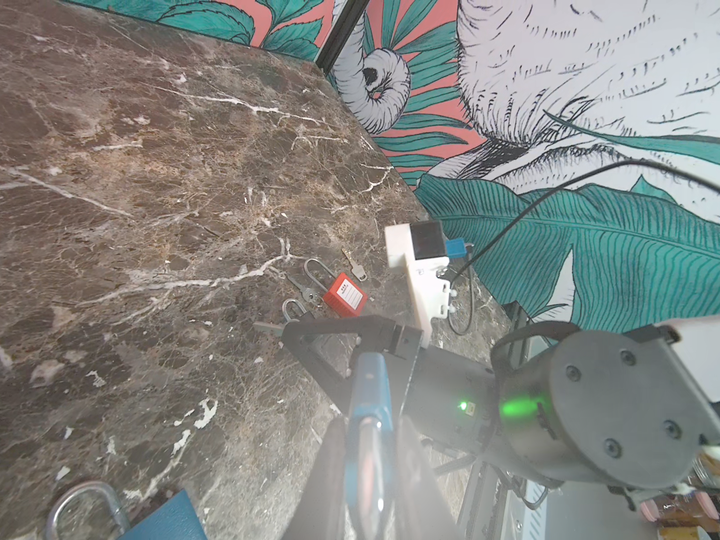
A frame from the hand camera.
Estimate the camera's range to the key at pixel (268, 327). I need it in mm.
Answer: 282 mm
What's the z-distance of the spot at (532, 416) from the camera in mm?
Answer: 139 mm
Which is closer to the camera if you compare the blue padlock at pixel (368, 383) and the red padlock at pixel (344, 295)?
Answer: The blue padlock
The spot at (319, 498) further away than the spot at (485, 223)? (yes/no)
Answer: No
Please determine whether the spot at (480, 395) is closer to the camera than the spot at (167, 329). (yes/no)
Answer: Yes
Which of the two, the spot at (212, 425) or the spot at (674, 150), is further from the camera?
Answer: The spot at (674, 150)
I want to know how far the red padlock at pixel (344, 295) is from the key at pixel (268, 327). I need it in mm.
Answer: 107 mm
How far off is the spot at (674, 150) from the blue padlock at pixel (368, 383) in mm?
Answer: 690 mm
